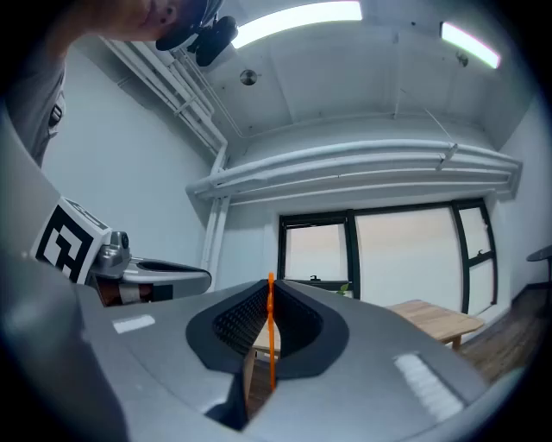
**Between the point at column 284, row 129 and the point at column 161, row 184, what's the distance?
A: 1.83 meters B: 3.36 meters C: 0.54 meters D: 1.00 meters**
A: 1.83 meters

**Guess how far the point at column 227, row 280 is from the lens.
A: 1.44 meters B: 0.78 meters**
A: 1.44 meters

**Please determine how far apart the point at column 201, row 161 and the point at column 227, row 280 are.
A: 1.14 meters B: 2.77 meters C: 1.78 meters D: 0.74 meters**
C: 1.78 meters

**the point at column 215, row 155 further than 1 meter from cam
A: Yes B: No**
A: Yes

